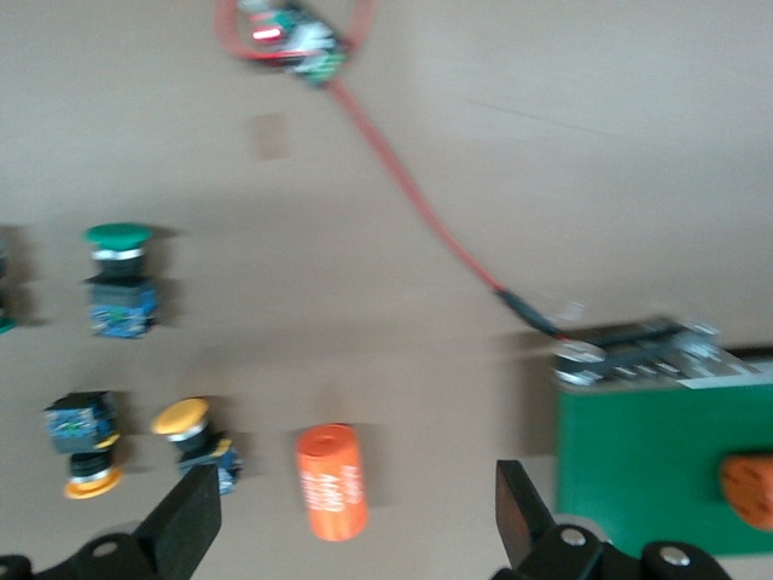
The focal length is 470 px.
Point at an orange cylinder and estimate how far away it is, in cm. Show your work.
Location: (330, 481)
Edges: (323, 424), (341, 540)
Apparent size = √((341 − 323)² + (540 − 424)²) = 117 px
True size ≈ 9.2 cm
Depth = focal length × true size / apparent size = 470 × 9.2 / 117 = 37.0 cm
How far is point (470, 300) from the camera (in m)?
0.359
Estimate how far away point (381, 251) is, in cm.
34.6
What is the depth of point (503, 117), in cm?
32.0
